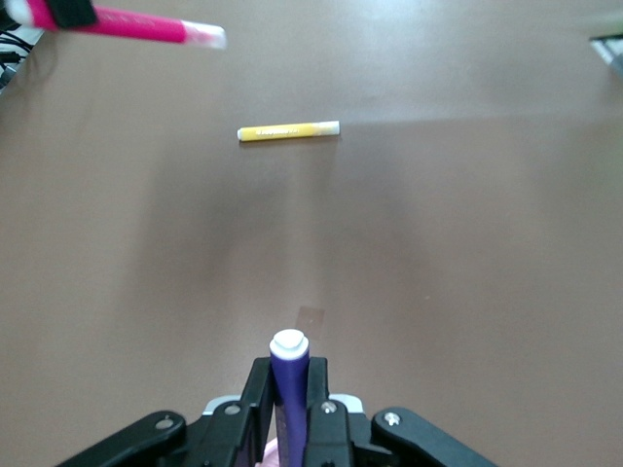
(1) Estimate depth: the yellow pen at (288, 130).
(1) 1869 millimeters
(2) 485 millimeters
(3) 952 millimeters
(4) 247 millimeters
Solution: 2
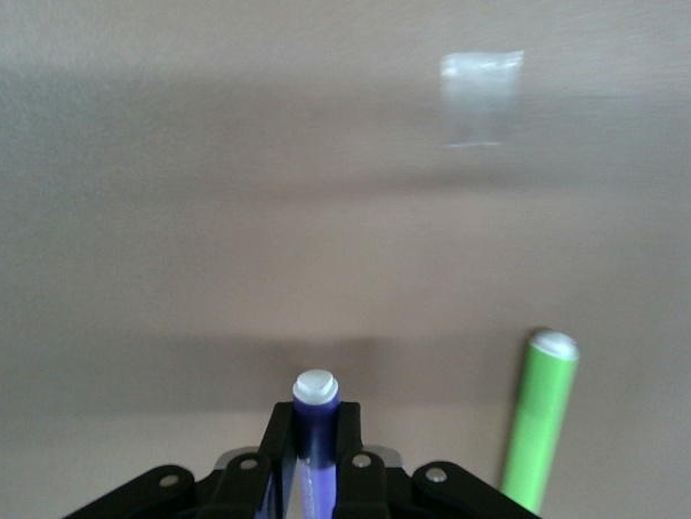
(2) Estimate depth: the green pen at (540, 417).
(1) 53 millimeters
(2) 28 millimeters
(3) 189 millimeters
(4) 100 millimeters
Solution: 3
